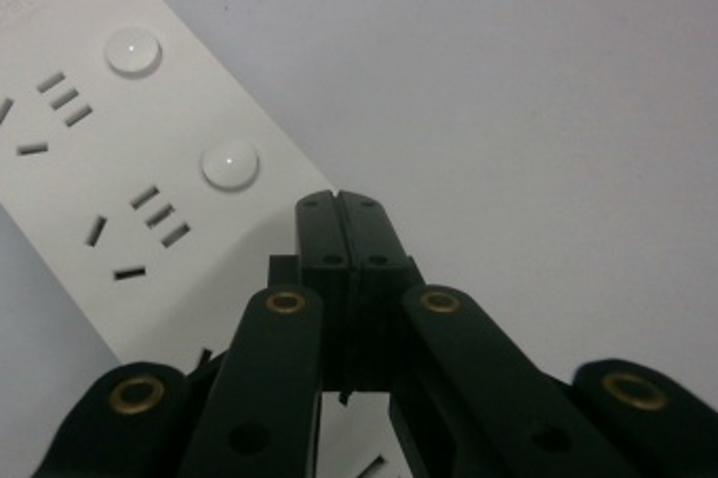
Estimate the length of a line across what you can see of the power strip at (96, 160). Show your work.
True span ≈ 6.7 cm
Opposite edges: (21, 227), (214, 57)
Span in the image = sqrt((214 - 21)^2 + (227 - 57)^2) = 257 px
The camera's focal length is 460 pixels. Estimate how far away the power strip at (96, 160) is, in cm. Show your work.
Depth = focal length * true span / span in the image = 460 * 6.7 / 257 = 12.0 cm
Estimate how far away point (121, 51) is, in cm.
12.4
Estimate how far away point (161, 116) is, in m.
0.122
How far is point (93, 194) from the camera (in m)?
0.116
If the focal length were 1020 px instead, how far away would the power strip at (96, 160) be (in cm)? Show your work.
Depth = focal length * true span / span in the image = 1020 * 6.7 / 257 = 26.6 cm
